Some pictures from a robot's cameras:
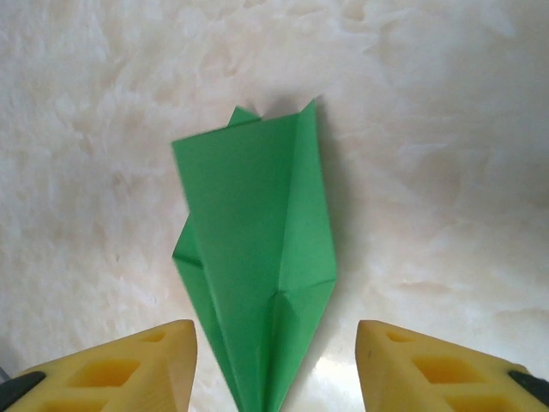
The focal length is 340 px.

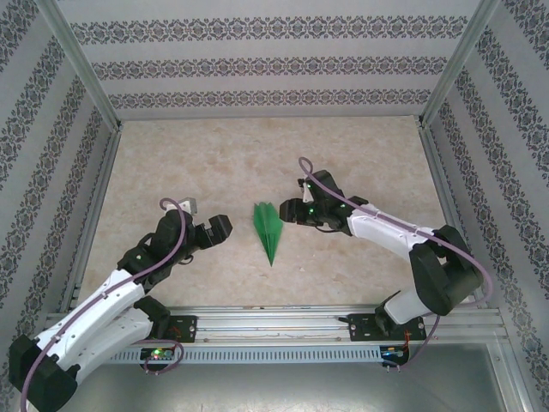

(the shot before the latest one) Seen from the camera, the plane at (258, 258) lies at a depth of 18cm.
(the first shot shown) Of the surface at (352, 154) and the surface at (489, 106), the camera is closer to the surface at (489, 106).
